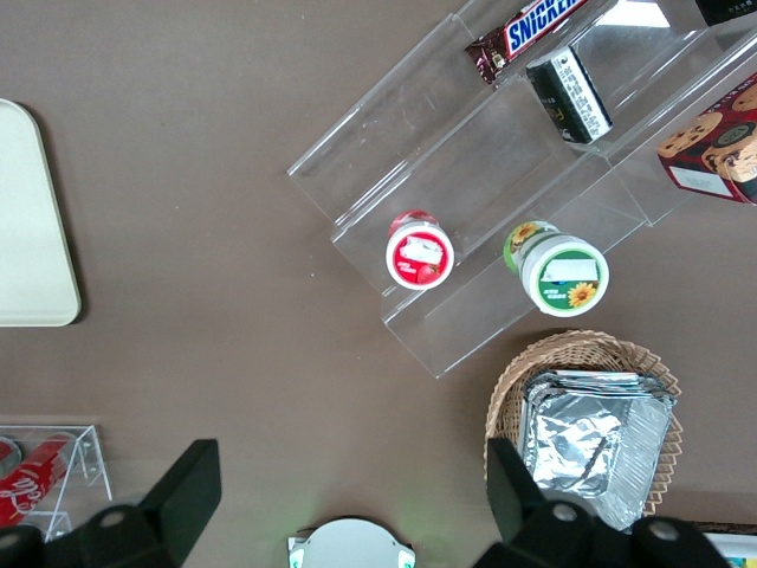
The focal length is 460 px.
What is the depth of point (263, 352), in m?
0.589
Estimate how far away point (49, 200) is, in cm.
52.6
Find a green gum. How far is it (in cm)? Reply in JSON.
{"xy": [565, 272], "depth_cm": 30.5}
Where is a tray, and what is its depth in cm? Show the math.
Position in the image: (30, 225)
Opposite edges: (41, 137), (41, 326)
Apparent size = 326 - 137 = 189 px
Actual size: about 23.4 cm
Depth = focal length * actual size / apparent size = 460 * 23.4 / 189 = 57.0 cm
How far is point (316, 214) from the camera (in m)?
0.531
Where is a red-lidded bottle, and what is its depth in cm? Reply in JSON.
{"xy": [419, 255], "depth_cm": 36.7}
